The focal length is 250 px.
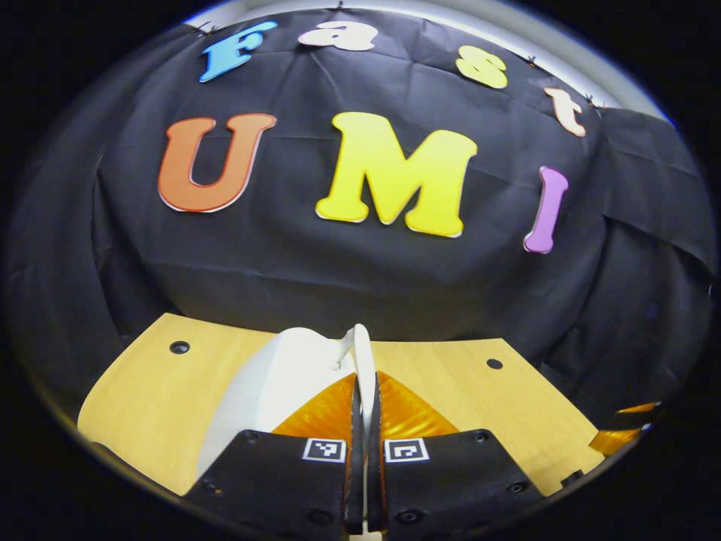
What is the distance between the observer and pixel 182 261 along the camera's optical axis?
0.47m

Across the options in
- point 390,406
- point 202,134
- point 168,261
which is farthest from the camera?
point 168,261

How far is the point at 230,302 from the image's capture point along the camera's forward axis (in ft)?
1.69

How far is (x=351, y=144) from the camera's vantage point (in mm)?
436

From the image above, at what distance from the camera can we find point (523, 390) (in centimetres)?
41.3

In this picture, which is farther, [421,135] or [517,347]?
[517,347]

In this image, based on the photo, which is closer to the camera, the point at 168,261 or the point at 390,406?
the point at 390,406

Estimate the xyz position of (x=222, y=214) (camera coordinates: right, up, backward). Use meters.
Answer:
(-0.309, 0.142, -0.455)

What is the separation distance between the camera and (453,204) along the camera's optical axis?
498mm

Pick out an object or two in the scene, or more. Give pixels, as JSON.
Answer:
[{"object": "white lid shell", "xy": [273, 382]}]

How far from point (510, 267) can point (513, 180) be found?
0.28m

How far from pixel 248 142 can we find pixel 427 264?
52.3 cm

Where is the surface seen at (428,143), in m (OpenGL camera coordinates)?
(0.148, 0.323, -0.448)

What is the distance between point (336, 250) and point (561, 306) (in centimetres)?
82.4

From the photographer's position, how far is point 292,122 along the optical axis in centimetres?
41.2

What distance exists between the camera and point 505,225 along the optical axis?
1.733 feet

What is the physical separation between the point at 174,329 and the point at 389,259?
57.8 cm

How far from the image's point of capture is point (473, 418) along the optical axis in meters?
0.35
